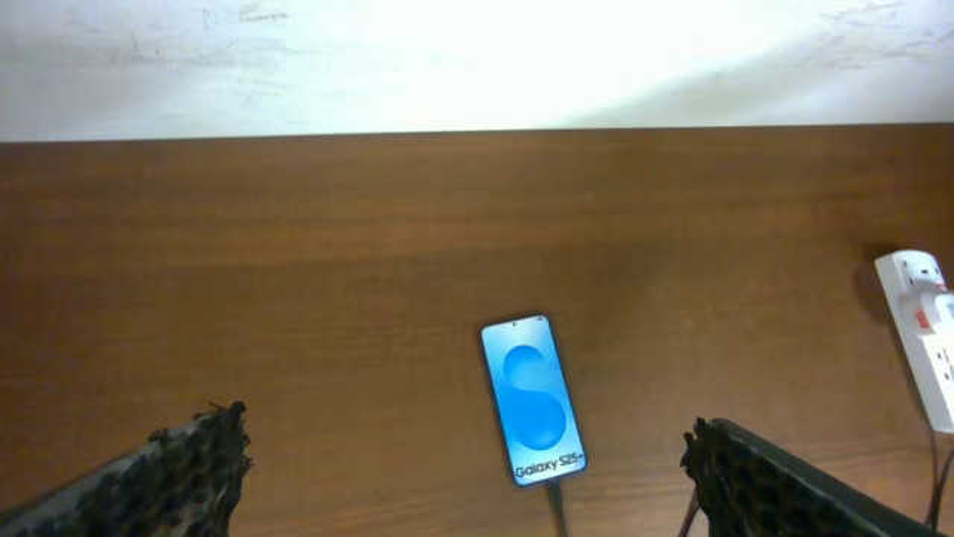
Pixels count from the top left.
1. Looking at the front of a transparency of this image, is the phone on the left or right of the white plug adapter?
Left
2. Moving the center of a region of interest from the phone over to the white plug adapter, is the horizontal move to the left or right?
Right
